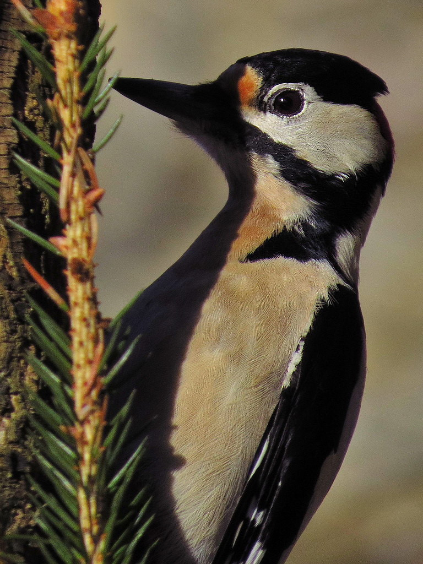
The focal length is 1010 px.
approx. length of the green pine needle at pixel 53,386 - 1.6 centimetres
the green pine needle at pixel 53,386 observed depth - 19.7 centimetres
